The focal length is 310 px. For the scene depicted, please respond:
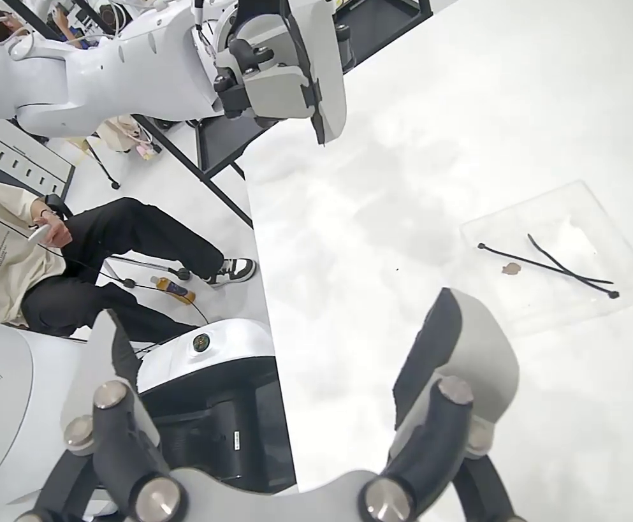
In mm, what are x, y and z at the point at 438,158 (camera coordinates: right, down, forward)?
(137, -112, 370)

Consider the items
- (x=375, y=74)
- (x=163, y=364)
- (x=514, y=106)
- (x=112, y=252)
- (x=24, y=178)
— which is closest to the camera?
(x=514, y=106)

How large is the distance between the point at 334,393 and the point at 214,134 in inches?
43.20

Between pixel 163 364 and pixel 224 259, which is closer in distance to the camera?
pixel 163 364

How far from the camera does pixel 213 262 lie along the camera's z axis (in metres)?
1.206

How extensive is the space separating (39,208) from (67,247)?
5.68 inches

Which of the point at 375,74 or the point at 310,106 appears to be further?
the point at 375,74

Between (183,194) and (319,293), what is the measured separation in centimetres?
178.4

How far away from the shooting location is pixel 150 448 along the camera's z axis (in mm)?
63

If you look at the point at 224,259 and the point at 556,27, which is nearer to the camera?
the point at 556,27

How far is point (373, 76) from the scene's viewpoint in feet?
1.614

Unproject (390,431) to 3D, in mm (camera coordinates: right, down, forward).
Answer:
(62, 150, 257)

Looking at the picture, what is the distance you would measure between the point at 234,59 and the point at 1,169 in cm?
341.9

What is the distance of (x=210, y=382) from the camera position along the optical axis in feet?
2.459

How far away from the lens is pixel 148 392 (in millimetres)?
704

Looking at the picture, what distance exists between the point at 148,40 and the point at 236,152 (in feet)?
2.389

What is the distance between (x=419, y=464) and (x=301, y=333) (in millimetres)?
283

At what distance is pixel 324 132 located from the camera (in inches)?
6.68

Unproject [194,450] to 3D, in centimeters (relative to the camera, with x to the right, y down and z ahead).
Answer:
(-30.6, 47.9, 69.1)

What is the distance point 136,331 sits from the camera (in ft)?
2.903

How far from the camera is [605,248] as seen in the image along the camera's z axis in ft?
0.845

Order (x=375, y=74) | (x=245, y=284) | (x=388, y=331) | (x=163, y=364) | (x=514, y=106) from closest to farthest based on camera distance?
(x=388, y=331) → (x=514, y=106) → (x=375, y=74) → (x=163, y=364) → (x=245, y=284)

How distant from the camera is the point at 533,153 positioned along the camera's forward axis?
1.061 ft
